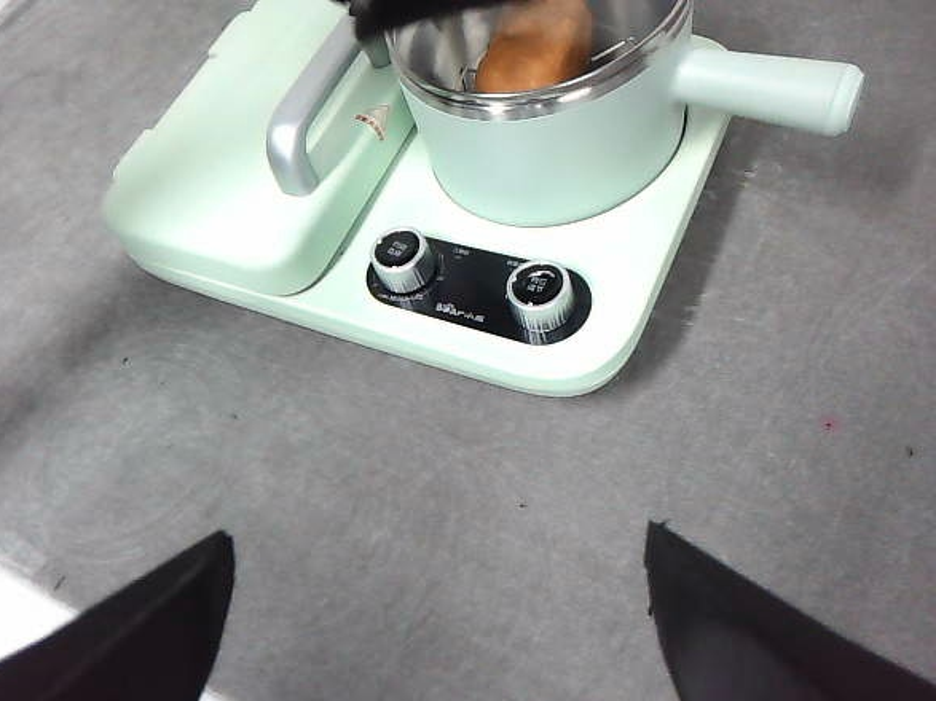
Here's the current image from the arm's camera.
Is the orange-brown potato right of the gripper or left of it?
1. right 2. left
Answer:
1. right
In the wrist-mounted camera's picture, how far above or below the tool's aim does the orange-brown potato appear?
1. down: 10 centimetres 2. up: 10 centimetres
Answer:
2. up: 10 centimetres
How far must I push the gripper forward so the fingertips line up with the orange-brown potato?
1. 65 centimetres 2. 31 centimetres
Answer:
2. 31 centimetres
